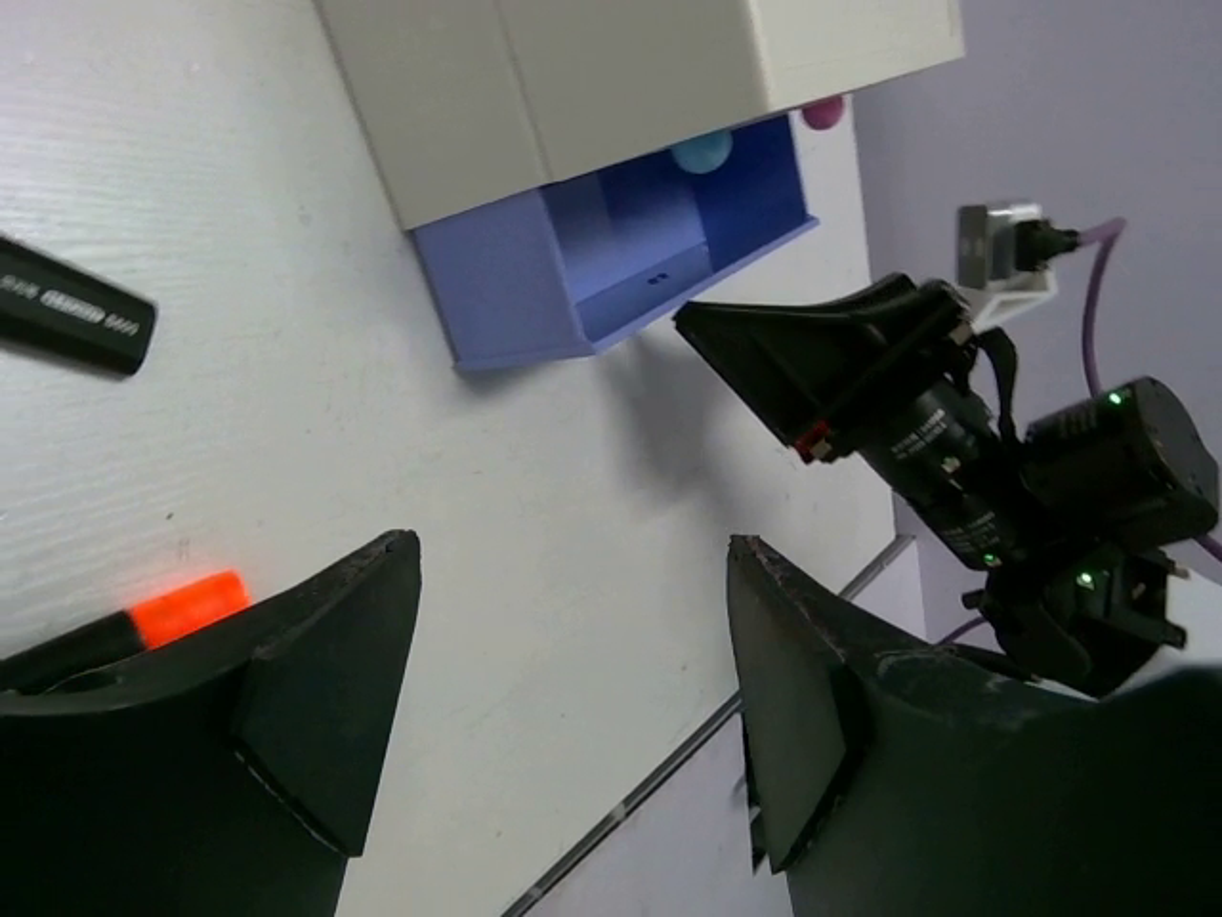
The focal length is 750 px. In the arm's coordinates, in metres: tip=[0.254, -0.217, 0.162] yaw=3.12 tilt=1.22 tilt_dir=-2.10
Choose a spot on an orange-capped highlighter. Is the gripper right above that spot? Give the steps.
Orange-capped highlighter: at (180, 612)
Going straight down, the gripper lands at: (213, 540)
Offset right in the picture ≈ -0.015 m
Offset up in the picture ≈ -0.020 m
Picture right, in the arm's axes = (cos(yaw), sin(yaw)) = (cos(3.12), sin(3.12)) = (-1.000, 0.022)
Picture up, in the arm's axes = (-sin(yaw), cos(yaw)) = (-0.022, -1.000)
Move = offset right × picture right + offset up × picture up = -0.015 × (-1.000, 0.022) + (-0.020) × (-0.022, -1.000) = (0.015, 0.020) m
New position = tip + move = (0.254, -0.217) + (0.015, 0.020) = (0.269, -0.197) m
Length of the move = √(0.015² + 0.020²) = 0.025 m
Lined up (within 0.02 m)? 0.025 ≥ 0.02, so no
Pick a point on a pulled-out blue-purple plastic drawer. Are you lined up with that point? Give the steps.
Pulled-out blue-purple plastic drawer: at (554, 272)
Going straight down, the gripper lands at: (213, 540)
Offset right in the picture ≈ 0.081 m
Offset up in the picture ≈ 0.095 m
Picture right, in the arm's axes = (cos(yaw), sin(yaw)) = (cos(3.12), sin(3.12)) = (-1.000, 0.022)
Picture up, in the arm's axes = (-sin(yaw), cos(yaw)) = (-0.022, -1.000)
Move = offset right × picture right + offset up × picture up = 0.081 × (-1.000, 0.022) + 0.095 × (-0.022, -1.000) = (-0.083, -0.093) m
New position = tip + move = (0.254, -0.217) + (-0.083, -0.093) = (0.171, -0.310) m
Length of the move = √((-0.083)² + (-0.093)²) = 0.125 m
Lined up (within 0.02 m)? 0.125 ≥ 0.02, so no
